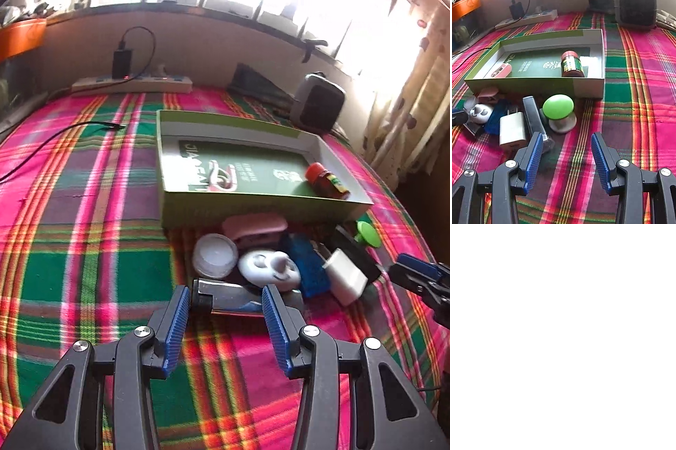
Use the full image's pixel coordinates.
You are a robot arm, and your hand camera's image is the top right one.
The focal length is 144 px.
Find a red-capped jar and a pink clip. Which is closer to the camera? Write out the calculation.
Red-capped jar: pixel (572, 62), depth ≈ 19.5 cm
Pink clip: pixel (501, 70), depth ≈ 24.9 cm
Depths: 19.5 < 24.9
Answer: red-capped jar
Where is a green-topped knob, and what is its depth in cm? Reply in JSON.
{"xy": [559, 110], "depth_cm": 14.8}
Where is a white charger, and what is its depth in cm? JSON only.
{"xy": [513, 127], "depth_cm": 15.4}
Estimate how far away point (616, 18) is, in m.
0.336
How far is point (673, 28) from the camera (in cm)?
31.5
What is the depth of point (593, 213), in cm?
10.0
